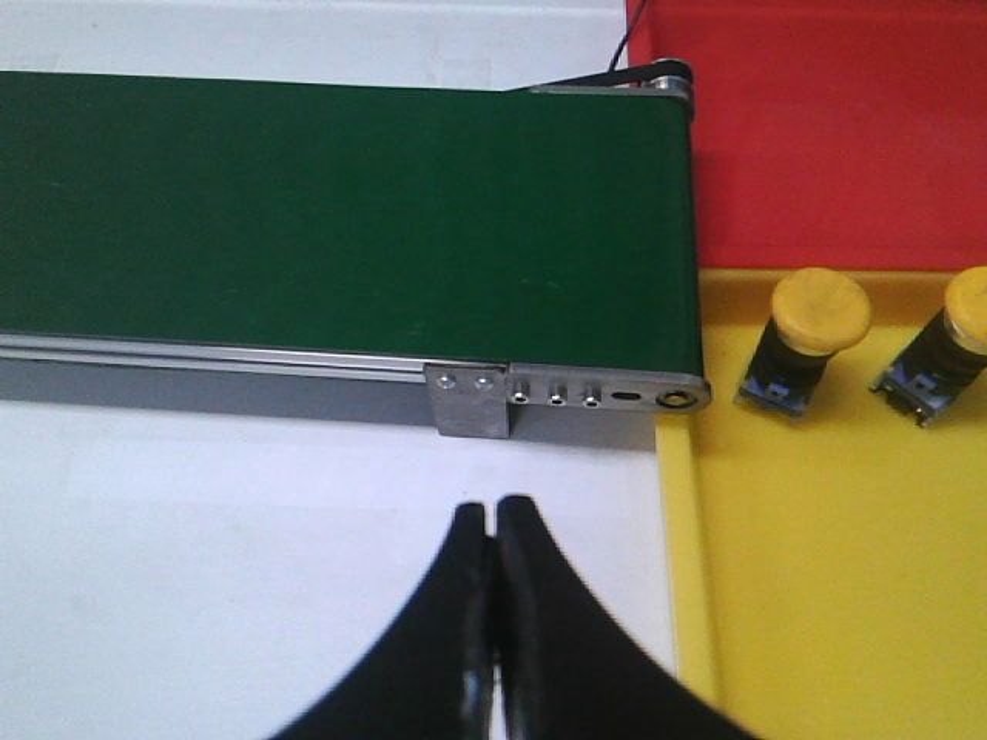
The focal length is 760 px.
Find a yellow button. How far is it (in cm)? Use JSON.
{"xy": [821, 309], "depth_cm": 30.0}
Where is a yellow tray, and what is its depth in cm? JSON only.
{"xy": [827, 535], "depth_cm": 33.1}
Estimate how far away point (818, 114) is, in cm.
45.0
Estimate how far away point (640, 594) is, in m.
0.32
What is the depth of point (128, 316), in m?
0.32
